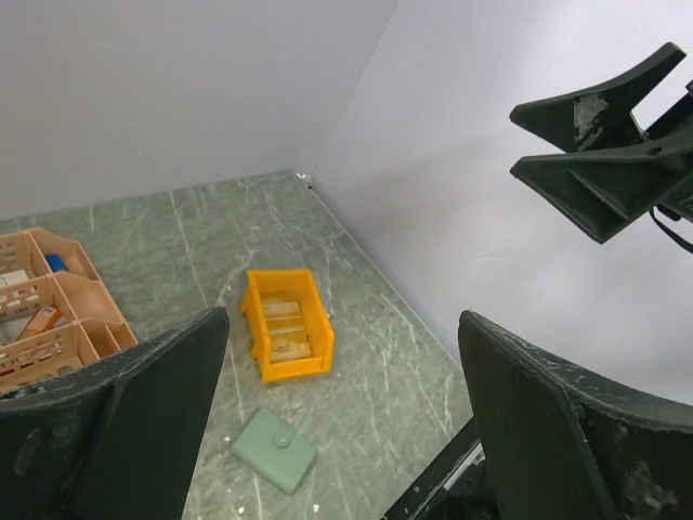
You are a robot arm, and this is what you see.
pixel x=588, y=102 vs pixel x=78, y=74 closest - Pixel x=588, y=102
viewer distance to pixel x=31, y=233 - 0.587 m
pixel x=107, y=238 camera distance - 0.725 m
